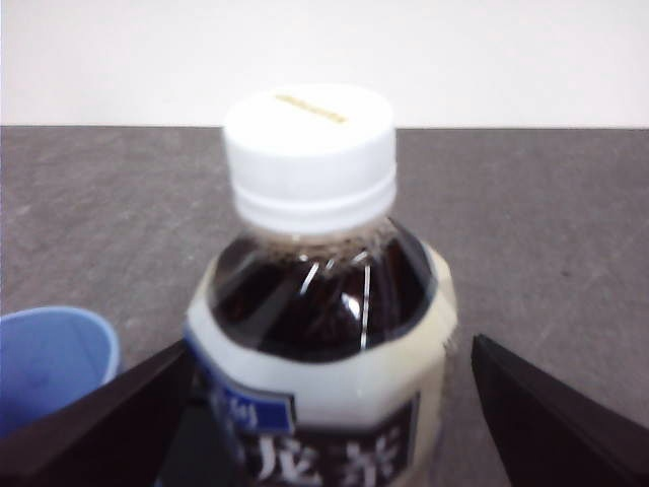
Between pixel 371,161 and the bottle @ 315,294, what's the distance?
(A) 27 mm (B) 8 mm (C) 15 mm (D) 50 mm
A

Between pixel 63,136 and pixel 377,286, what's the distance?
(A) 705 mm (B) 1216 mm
A

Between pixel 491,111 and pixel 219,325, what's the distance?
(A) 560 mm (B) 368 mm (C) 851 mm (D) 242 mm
A

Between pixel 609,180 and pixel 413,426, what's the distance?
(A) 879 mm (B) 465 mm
B

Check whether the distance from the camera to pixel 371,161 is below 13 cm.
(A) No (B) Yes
B

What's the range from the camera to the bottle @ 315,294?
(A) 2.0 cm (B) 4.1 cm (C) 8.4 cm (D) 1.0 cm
C

